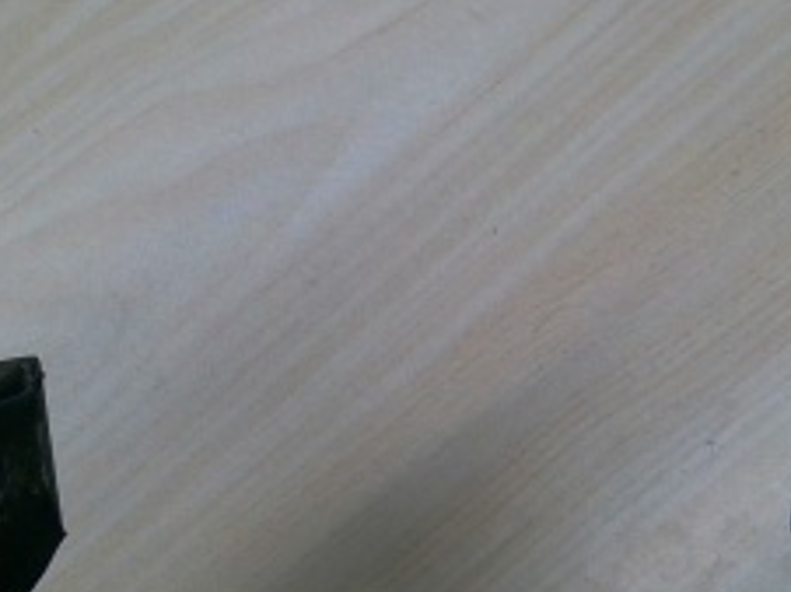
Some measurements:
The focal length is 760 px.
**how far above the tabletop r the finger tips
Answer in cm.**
~4.3 centimeters

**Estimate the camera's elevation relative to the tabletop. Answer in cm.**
~15.3 centimeters

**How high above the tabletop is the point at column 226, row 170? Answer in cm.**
~0.0 centimeters

